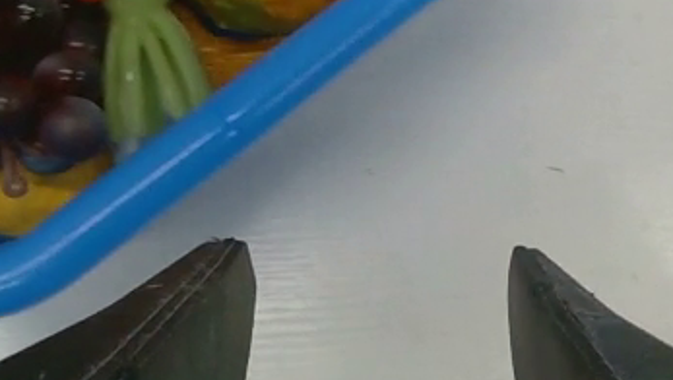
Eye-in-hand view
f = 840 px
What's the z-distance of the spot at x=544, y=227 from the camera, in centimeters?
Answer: Roughly 38.3 cm
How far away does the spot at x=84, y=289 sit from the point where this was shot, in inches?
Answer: Roughly 13.7 in
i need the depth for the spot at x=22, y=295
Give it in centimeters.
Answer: Roughly 22.5 cm
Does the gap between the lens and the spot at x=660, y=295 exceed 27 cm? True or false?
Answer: True
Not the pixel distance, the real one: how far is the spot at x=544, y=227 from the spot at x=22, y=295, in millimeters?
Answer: Roughly 238 mm
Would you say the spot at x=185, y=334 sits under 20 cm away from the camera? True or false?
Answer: True
